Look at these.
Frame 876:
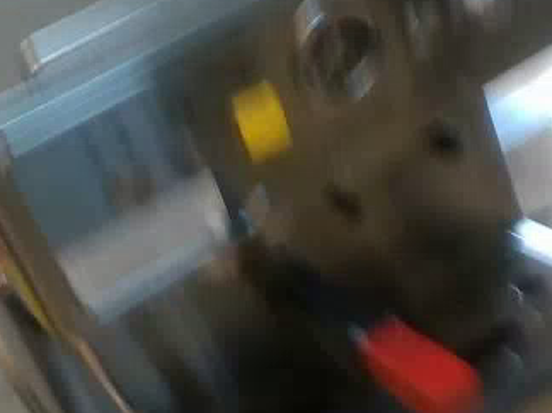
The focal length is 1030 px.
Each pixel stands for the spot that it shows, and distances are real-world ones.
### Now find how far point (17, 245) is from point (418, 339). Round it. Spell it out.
Fifteen centimetres

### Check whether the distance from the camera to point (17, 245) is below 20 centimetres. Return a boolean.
False

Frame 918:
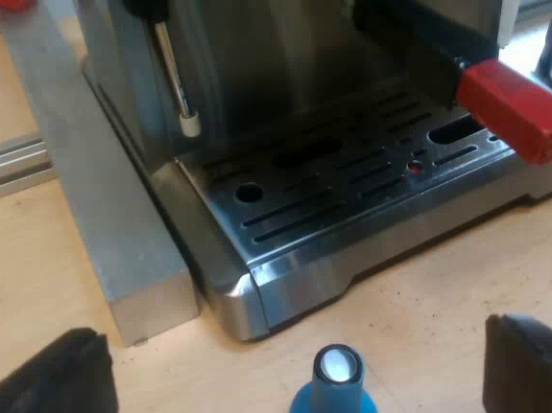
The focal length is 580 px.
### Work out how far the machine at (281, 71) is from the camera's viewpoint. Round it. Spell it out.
Forty-one centimetres

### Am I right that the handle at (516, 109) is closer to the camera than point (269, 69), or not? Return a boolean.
True

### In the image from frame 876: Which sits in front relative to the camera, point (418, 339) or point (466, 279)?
Point (418, 339)

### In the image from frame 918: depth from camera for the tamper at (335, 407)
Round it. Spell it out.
Twenty-nine centimetres

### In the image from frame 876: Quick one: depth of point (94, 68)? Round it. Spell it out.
Thirty-eight centimetres

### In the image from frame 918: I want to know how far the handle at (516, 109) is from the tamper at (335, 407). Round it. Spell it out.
Seventeen centimetres

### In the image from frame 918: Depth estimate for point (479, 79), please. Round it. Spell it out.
Twenty-three centimetres

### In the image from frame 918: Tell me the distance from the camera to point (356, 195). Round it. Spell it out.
Thirty-eight centimetres

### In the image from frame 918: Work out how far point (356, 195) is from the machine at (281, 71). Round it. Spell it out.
Ten centimetres

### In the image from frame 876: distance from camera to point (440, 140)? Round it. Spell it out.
Sixty-two centimetres

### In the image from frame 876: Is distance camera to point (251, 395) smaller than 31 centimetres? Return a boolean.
False

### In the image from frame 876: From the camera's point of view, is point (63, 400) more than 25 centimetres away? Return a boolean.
True

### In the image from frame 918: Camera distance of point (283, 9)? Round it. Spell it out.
Thirty-eight centimetres

